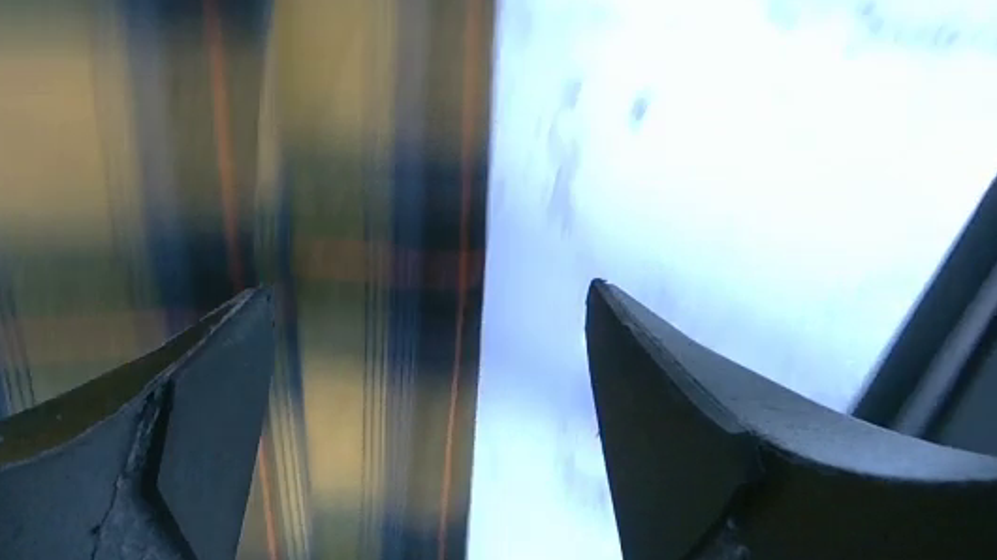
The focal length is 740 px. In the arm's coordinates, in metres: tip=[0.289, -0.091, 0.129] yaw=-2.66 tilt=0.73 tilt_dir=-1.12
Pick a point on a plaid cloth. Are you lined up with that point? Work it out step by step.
Plaid cloth: at (130, 93)
Going straight down, the gripper lands at: (424, 223)
Offset right in the picture: about -0.089 m
Offset up in the picture: about 0.044 m
Picture right, in the arm's axes = (cos(yaw), sin(yaw)) = (cos(-2.66), sin(-2.66)) = (-0.886, -0.463)
Picture up, in the arm's axes = (-sin(yaw), cos(yaw)) = (0.463, -0.886)
Move = offset right * picture right + offset up * picture up = -0.089 * (-0.886, -0.463) + 0.044 * (0.463, -0.886) = (0.099, 0.002) m
Goal = tip + move = (0.289, -0.091) + (0.099, 0.002) = (0.388, -0.089) m
Length of the move = sqrt(0.099^2 + 0.002^2) = 0.099 m
Lined up (within 0.02 m)? 0.099 >= 0.02, so no
